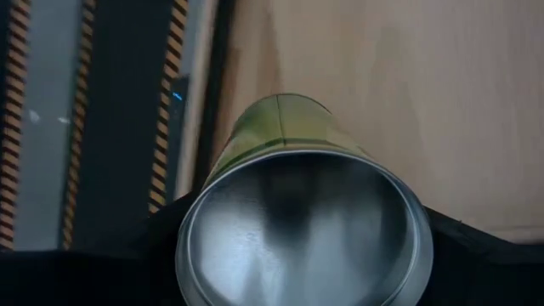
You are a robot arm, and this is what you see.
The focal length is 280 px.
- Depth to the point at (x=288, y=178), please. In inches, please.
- 3 inches.
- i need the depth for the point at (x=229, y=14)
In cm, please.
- 32 centimetres.
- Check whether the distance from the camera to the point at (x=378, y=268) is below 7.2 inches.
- Yes.
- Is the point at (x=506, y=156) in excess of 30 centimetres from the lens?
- No.
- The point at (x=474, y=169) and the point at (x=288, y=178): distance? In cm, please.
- 16 centimetres.
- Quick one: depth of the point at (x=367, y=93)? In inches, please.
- 7 inches.
